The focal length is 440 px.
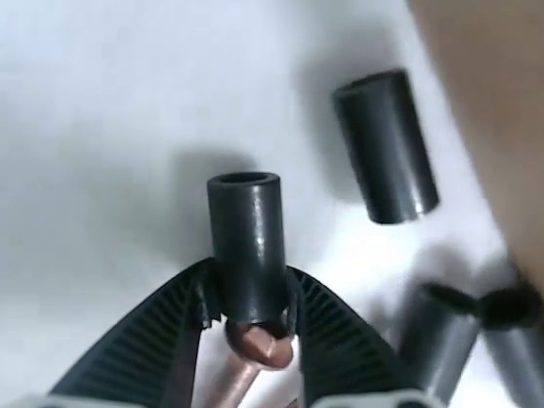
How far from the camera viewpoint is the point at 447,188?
0.13 meters

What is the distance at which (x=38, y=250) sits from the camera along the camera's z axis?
0.395 feet

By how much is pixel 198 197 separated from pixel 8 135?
5.0 centimetres

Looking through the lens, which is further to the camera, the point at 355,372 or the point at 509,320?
the point at 509,320

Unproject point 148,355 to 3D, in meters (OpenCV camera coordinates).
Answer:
(-0.026, 0.032, 0.093)

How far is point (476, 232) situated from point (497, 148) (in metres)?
0.03

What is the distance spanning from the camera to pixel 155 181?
0.389 feet

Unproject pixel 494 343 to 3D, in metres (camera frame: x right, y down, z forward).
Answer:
(0.064, 0.040, 0.126)

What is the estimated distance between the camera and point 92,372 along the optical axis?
89 millimetres

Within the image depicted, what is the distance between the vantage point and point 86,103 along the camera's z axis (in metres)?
0.11

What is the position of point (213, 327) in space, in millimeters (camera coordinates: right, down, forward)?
(-18, 38, 135)

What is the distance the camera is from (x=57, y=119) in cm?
11.2

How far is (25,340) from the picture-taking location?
12.9 centimetres

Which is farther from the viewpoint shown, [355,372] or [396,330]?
[396,330]

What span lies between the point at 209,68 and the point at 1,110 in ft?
0.17

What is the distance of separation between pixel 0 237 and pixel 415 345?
119 millimetres

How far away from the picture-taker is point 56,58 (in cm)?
10.8

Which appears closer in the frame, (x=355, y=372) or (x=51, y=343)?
(x=355, y=372)

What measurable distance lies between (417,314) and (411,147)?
0.170ft

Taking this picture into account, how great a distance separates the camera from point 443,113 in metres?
0.12

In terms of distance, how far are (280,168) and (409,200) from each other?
0.04 metres
